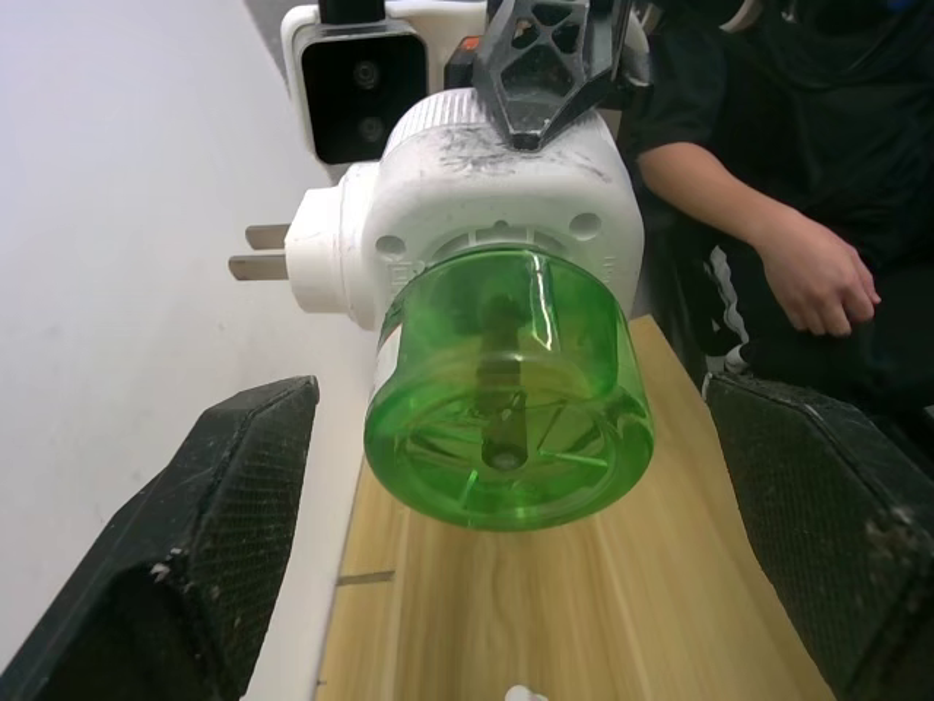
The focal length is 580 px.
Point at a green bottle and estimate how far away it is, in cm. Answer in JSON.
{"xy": [511, 422], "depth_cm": 9.0}
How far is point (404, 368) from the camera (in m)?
0.091
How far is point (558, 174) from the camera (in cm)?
9.8
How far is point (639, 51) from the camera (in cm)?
16.1
